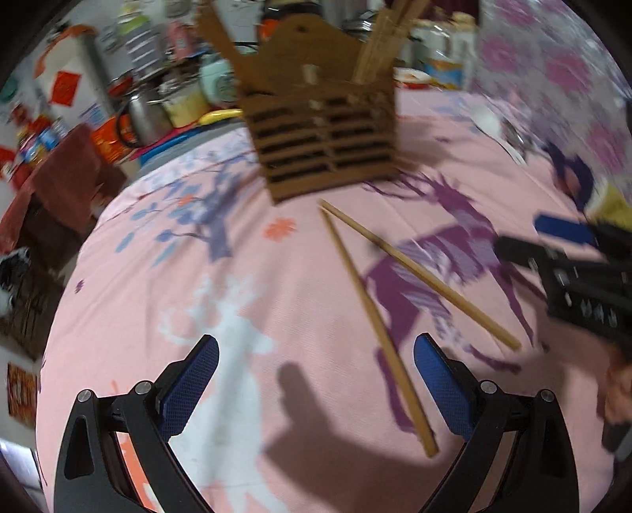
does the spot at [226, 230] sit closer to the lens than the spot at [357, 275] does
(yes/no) No.
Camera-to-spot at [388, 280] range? In this image, the depth of the spot at [388, 280] is roughly 17.0 cm.
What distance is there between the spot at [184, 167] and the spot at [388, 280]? The straight-line distance between the spot at [184, 167] and the spot at [388, 280] is 39.8 cm.
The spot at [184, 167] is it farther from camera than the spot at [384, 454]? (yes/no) Yes.
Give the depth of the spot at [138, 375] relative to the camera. Measured from the camera, the spot at [138, 375] is 14.4 cm away.
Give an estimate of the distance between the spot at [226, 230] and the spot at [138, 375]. The direct distance between the spot at [226, 230] and the spot at [138, 375] works out to 16.1 cm.
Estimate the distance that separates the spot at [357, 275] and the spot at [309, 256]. Straight-line distance, the spot at [357, 275] to the spot at [309, 256]: 4.2 cm.
